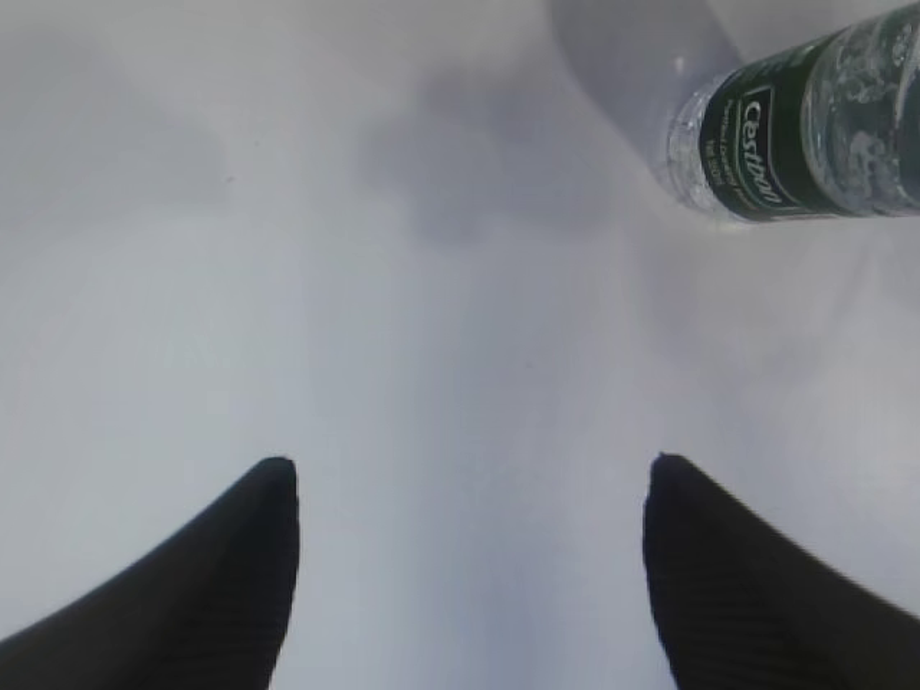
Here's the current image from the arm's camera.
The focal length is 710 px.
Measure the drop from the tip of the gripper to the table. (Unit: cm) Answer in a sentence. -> The tool tip's height over the table is 15.3 centimetres.
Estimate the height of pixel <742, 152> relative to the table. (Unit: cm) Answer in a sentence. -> Relative to the table, the height of pixel <742, 152> is 5.0 centimetres.
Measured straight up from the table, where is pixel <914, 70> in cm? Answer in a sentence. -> Relative to the table, the height of pixel <914, 70> is 11.5 centimetres.
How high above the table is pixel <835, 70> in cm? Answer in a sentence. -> Measured up from the table, pixel <835, 70> is at 8.8 centimetres.
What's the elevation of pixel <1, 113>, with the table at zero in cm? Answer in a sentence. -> Pixel <1, 113> is 0.0 centimetres above the table.
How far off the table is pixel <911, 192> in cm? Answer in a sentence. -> Measured up from the table, pixel <911, 192> is at 10.9 centimetres.
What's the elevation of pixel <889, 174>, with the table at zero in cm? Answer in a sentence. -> Pixel <889, 174> is 10.5 centimetres above the table.
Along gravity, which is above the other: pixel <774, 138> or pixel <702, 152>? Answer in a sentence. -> Of pixel <774, 138> and pixel <702, 152>, pixel <774, 138> is higher.
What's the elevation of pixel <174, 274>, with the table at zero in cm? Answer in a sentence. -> Measured up from the table, pixel <174, 274> is at 0.0 centimetres.
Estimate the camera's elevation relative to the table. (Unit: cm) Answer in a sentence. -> The lens's height over the table is 26.5 centimetres.
